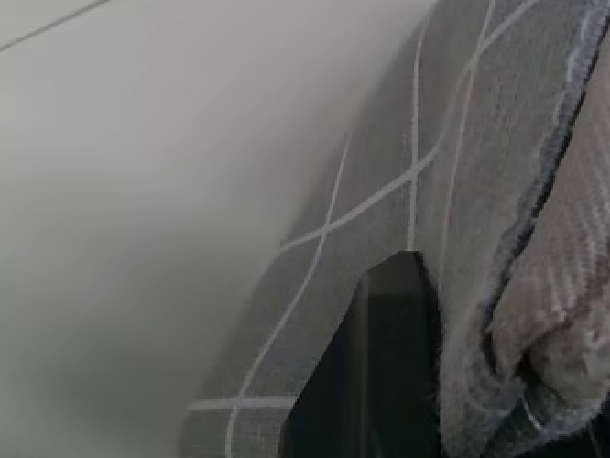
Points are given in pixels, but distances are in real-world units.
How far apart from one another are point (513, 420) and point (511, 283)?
0.012 m

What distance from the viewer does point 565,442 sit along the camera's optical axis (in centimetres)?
6.0

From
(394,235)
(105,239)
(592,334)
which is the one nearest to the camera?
(592,334)

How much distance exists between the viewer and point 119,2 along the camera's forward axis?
0.869ft

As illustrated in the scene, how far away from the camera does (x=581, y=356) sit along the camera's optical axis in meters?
0.054

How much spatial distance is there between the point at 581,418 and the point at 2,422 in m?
0.134

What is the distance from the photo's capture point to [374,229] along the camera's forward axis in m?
0.121

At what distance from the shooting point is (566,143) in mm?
64

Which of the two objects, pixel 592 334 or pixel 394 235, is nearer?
pixel 592 334

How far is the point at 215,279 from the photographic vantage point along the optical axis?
0.183 m

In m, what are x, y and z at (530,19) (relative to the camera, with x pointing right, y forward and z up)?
(0.027, 0.086, 0.026)

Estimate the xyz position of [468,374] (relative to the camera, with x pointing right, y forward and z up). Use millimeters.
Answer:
(14, 60, -12)

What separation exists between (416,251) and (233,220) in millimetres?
112

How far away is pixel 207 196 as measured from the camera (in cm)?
20.2

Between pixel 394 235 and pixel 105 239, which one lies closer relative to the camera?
pixel 394 235

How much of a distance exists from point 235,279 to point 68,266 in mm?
42

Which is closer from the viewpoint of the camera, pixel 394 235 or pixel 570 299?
pixel 570 299

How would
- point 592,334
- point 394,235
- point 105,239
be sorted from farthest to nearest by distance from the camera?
point 105,239 → point 394,235 → point 592,334

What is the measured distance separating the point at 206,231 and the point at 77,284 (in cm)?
3.4

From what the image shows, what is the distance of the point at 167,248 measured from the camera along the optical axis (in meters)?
0.191

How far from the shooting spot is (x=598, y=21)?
0.227 feet

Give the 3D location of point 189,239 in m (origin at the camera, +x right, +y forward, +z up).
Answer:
(-0.030, 0.192, -0.003)
